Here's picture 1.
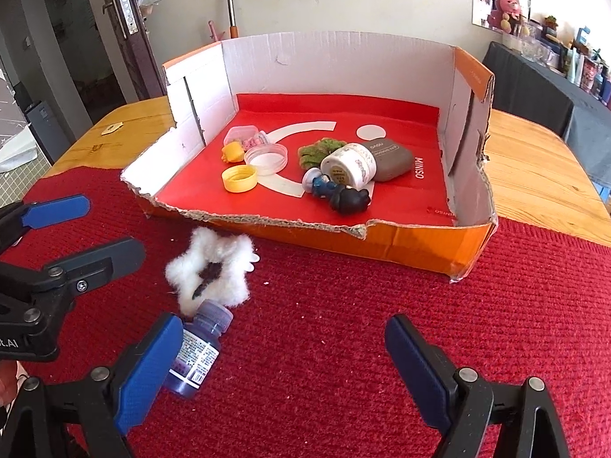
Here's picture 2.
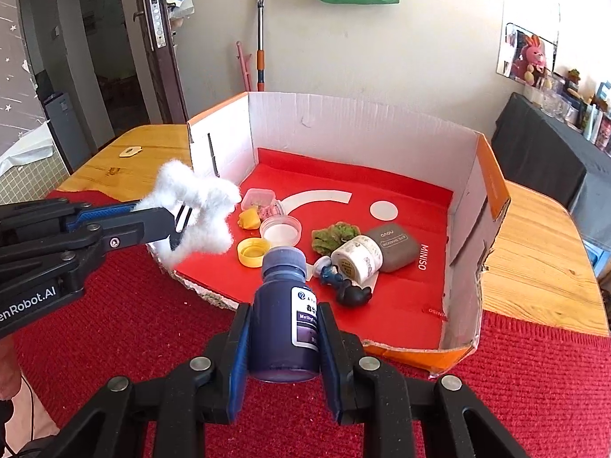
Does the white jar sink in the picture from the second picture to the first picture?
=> No
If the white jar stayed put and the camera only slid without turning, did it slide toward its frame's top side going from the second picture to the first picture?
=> No
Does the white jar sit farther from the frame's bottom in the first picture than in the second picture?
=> Yes
